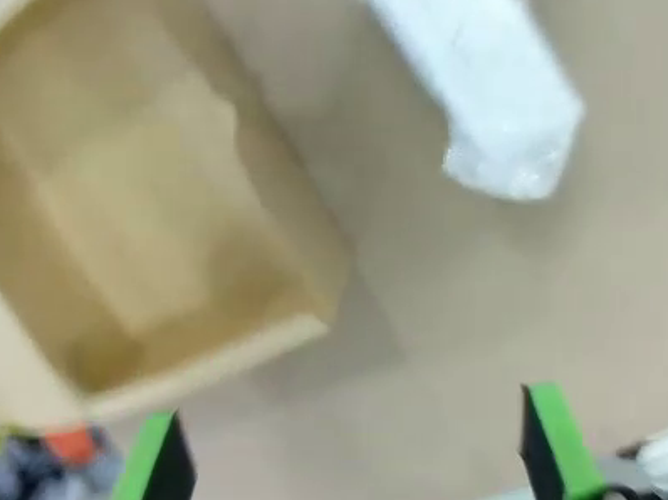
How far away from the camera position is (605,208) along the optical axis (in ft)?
1.140

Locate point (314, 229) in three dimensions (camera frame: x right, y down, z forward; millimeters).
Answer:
(-11, -12, 340)

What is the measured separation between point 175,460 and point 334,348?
0.287m

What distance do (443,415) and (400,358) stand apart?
0.192 feet

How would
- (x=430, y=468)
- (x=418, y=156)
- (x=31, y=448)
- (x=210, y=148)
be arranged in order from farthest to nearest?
1. (x=31, y=448)
2. (x=430, y=468)
3. (x=418, y=156)
4. (x=210, y=148)

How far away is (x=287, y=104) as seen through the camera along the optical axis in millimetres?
356

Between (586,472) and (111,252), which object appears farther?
(111,252)

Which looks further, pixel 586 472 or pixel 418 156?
pixel 418 156

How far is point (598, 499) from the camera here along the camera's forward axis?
0.308 ft

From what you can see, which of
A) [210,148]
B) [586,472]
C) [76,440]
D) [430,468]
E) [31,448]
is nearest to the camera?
[586,472]

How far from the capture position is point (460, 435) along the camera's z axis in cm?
43.2

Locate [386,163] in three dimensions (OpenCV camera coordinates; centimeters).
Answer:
(3.1, -5.2, 36.1)

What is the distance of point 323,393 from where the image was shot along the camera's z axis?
0.436 metres

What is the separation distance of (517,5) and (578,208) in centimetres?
14.9

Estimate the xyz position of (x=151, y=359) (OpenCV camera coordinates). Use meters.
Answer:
(-0.123, 0.074, 0.395)

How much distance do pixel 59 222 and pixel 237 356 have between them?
0.187m

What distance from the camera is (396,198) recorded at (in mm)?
368

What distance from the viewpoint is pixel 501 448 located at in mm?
432

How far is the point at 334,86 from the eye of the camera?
0.347 meters

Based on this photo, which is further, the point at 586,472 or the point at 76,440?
the point at 76,440

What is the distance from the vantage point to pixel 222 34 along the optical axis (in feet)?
1.134

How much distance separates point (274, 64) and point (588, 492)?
1.003 ft

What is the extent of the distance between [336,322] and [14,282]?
21.6cm
